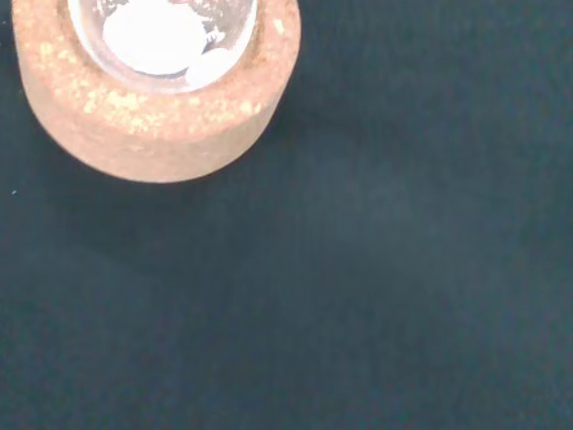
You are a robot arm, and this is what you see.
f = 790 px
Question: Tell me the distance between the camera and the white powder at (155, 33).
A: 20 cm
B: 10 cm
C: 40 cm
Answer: A

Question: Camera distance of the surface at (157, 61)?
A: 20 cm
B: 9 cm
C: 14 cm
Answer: A

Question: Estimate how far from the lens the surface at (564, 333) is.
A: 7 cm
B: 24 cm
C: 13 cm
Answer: B

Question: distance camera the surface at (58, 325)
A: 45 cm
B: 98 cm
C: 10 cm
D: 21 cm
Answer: D

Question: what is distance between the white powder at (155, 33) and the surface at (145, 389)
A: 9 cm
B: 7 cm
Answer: A

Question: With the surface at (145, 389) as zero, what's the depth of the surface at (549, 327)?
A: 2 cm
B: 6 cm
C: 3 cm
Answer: C

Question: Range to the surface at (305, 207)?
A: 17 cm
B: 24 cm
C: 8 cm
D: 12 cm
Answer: B

